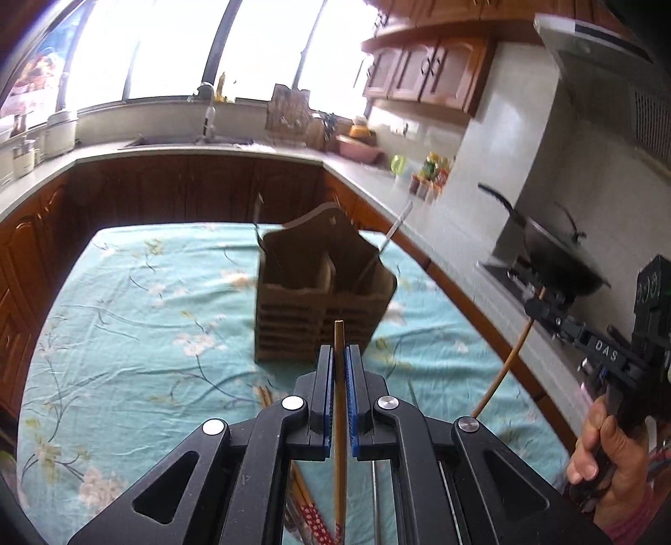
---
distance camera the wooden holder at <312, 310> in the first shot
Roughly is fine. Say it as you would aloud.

eleven inches

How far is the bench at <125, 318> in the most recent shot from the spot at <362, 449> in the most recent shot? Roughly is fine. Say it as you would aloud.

fifteen inches

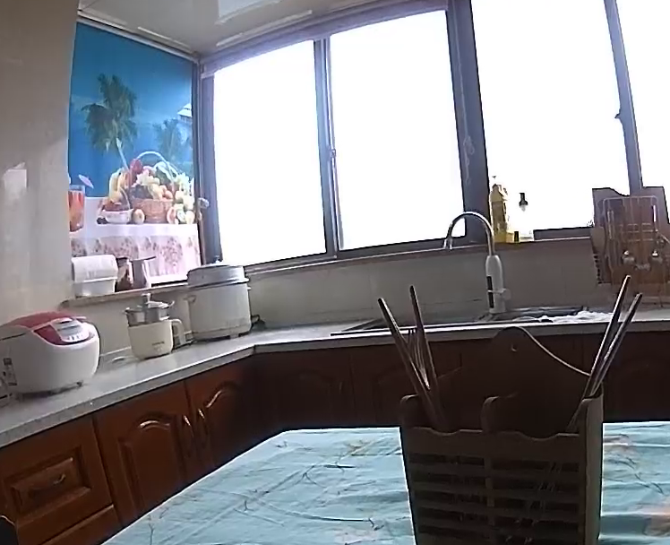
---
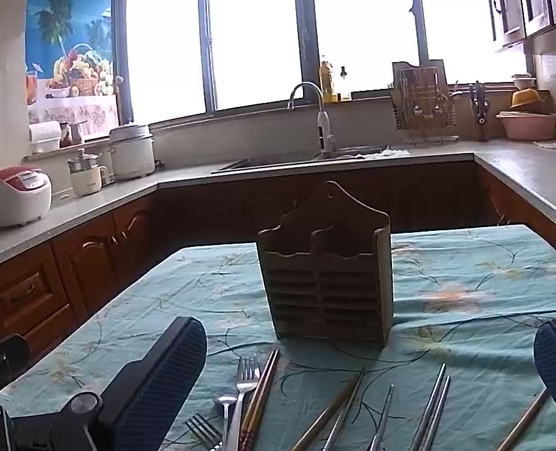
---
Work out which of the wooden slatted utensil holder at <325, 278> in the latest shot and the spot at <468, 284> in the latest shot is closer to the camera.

the wooden slatted utensil holder at <325, 278> in the latest shot

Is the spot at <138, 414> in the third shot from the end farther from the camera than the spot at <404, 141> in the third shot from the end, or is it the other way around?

the spot at <404, 141> in the third shot from the end

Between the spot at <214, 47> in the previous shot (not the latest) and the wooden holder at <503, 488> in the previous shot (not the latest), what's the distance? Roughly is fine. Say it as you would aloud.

one hundred eleven inches

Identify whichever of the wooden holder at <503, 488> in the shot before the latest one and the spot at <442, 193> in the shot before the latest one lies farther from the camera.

the spot at <442, 193> in the shot before the latest one

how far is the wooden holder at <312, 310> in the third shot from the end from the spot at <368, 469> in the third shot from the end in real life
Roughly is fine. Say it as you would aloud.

eight inches

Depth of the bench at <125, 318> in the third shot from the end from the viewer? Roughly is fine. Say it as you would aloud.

eleven inches

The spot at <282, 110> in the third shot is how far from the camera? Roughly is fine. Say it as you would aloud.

eighty-four inches

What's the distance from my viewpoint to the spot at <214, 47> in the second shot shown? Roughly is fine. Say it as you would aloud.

one hundred seven inches

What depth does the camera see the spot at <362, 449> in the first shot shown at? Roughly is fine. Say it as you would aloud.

three inches

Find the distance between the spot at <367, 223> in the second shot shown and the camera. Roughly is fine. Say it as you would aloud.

ninety-seven inches

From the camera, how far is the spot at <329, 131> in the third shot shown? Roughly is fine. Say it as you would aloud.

seventy-seven inches

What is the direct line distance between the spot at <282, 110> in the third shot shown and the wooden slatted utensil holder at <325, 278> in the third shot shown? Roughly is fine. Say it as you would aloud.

seventy-two inches

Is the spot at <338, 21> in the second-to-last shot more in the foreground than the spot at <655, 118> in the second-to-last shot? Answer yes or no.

no

